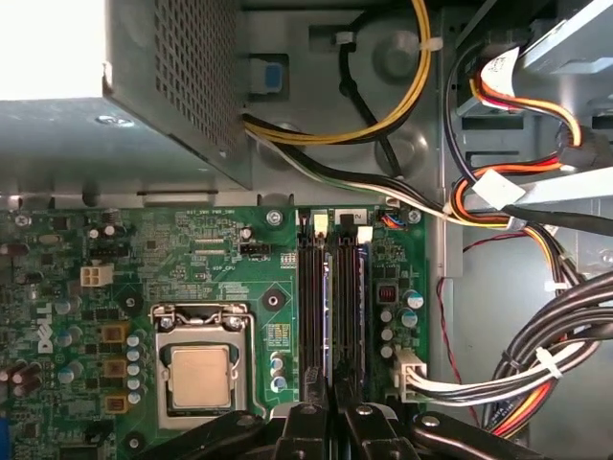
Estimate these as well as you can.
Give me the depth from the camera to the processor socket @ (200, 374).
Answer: 19.4cm
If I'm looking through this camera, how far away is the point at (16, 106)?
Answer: 6.0cm
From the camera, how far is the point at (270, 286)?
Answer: 19.9cm
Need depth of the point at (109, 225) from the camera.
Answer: 19.8cm
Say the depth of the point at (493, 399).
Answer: 15.0cm
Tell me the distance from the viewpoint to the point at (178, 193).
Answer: 20.3cm
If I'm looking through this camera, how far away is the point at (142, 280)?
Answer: 19.9cm
